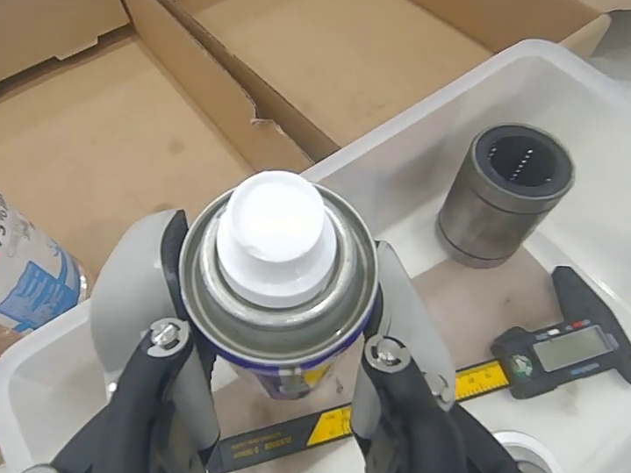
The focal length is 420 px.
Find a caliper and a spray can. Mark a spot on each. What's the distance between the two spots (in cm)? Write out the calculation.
Caliper: pixel (558, 350), depth ≈ 21.5 cm
Spray can: pixel (269, 245), depth ≈ 8.6 cm
Gap across the image ≈ 15.7 cm
Depth gap = 21.5 - 8.6 = 12.9 cm
Distance = √(gap across the image² + depth gap²) = √(15.7² + 12.9²) = 20.3 cm
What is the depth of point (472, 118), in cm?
22.4
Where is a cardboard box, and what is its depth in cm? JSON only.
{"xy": [331, 29], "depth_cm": 37.1}
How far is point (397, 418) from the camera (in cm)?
8.0
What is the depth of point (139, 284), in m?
0.111
